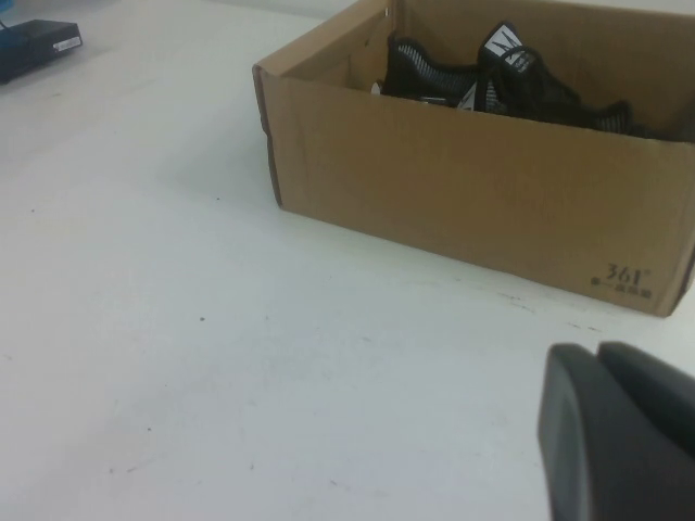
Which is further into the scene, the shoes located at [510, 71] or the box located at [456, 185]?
The shoes is farther.
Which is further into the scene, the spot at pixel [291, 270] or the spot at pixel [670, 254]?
The spot at pixel [291, 270] is farther.
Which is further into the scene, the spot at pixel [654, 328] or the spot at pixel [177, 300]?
The spot at pixel [177, 300] is farther.
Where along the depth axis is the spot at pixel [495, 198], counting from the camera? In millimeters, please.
Somewhere near 425 mm.
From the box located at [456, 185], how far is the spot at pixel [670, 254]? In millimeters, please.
It comes to 135 mm.
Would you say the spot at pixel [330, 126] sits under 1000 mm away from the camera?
yep
